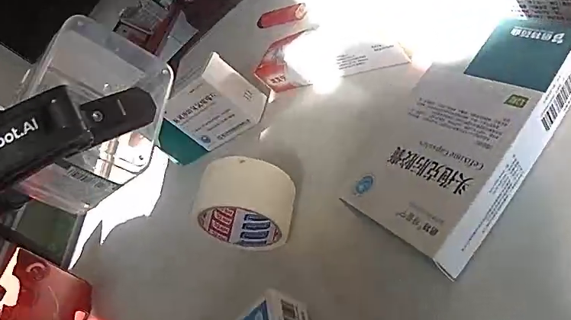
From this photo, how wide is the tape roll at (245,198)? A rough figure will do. My estimate is 5 cm.
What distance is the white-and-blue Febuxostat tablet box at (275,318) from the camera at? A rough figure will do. Approximately 20 cm.
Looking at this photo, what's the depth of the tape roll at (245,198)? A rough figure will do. Depth: 25 cm.
